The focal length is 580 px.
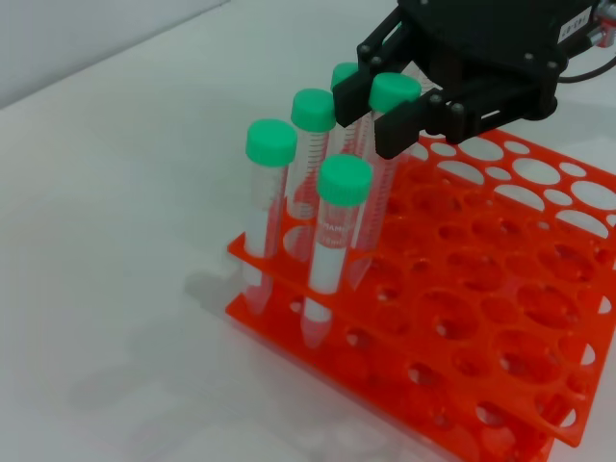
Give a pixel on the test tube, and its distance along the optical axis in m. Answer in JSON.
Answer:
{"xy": [385, 164], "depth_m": 0.253}

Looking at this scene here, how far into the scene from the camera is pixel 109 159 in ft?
1.281

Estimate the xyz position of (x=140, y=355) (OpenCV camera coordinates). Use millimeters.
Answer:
(-76, 58, 279)

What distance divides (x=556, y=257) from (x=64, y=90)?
0.361m

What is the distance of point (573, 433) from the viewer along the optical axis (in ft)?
0.714

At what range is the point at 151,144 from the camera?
0.409 meters

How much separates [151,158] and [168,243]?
8.6cm

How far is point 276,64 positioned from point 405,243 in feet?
0.937

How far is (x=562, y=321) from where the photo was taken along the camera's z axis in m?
0.271

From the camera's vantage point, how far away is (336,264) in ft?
0.786

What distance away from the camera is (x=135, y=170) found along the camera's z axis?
1.262 feet

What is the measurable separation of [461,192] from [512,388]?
0.130 meters

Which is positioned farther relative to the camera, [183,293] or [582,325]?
[183,293]

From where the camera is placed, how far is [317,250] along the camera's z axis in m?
0.238

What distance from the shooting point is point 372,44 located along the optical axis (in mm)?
259

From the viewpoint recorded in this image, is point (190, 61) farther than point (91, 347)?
Yes

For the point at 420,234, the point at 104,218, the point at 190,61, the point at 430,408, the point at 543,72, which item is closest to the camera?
the point at 543,72

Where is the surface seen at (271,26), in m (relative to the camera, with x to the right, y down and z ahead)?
(-0.029, -0.205, 0.582)
